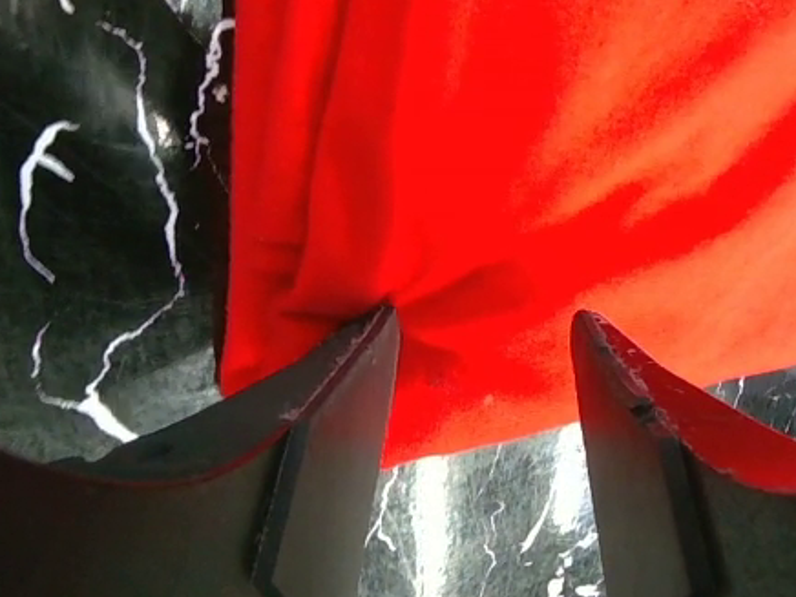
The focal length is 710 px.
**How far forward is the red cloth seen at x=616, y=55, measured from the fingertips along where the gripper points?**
51 mm

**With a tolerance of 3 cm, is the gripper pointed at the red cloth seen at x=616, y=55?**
Nope

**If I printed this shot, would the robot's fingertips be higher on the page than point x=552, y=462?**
Yep

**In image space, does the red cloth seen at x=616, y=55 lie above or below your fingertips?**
Above

